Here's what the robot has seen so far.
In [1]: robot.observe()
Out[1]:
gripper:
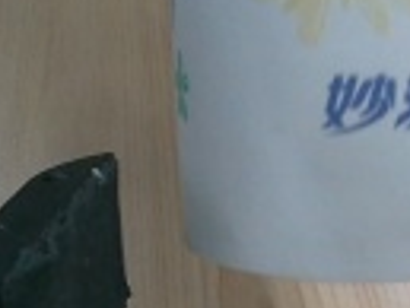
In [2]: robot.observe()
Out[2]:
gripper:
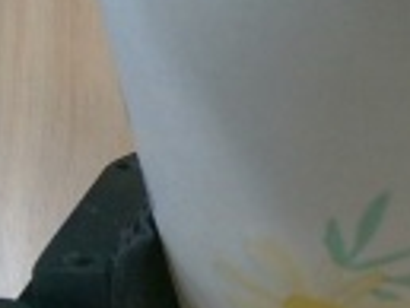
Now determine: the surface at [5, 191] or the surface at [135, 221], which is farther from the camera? the surface at [5, 191]
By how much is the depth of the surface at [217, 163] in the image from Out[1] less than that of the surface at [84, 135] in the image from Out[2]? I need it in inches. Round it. 5 inches
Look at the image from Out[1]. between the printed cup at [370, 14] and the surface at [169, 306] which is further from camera the surface at [169, 306]
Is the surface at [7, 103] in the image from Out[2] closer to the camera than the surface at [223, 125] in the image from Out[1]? no
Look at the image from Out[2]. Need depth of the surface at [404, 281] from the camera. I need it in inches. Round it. around 2 inches
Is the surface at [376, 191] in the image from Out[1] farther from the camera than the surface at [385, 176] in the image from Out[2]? yes
